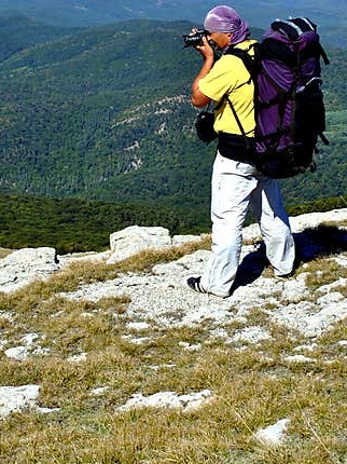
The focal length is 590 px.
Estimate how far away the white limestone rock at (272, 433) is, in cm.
617.6
